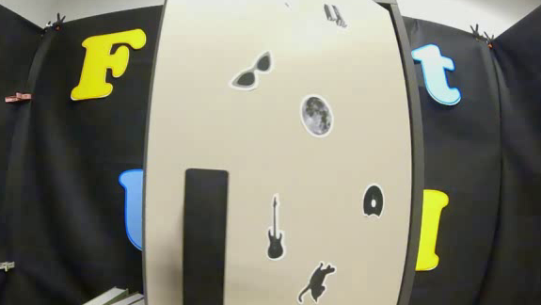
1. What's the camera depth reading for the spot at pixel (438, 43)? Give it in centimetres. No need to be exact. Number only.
85
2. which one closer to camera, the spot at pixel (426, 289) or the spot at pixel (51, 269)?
spot at pixel (426, 289)
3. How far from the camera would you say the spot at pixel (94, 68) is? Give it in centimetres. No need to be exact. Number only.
104
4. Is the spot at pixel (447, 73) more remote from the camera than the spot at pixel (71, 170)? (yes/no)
No
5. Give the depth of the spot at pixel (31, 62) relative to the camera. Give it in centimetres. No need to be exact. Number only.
104
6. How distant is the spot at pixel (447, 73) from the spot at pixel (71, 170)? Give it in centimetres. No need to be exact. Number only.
135
